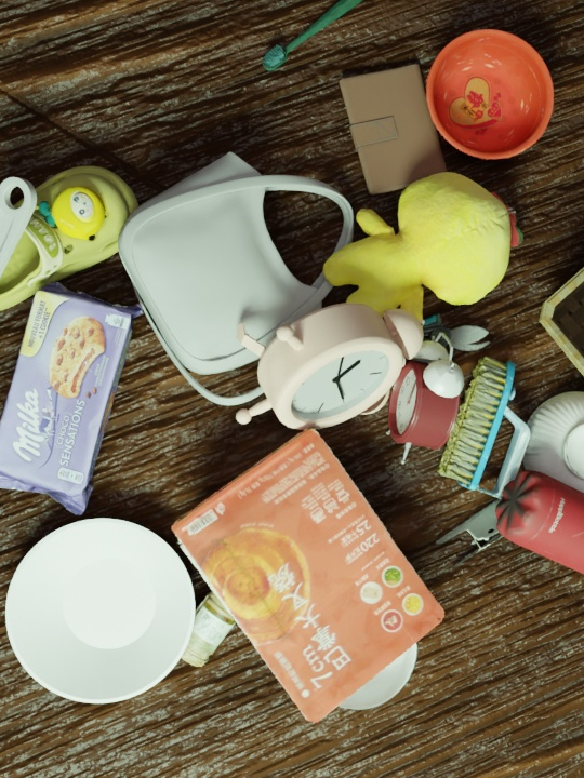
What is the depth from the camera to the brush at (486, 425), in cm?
100.6
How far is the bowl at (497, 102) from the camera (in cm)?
100.9
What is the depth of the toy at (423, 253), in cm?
97.8
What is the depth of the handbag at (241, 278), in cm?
96.9
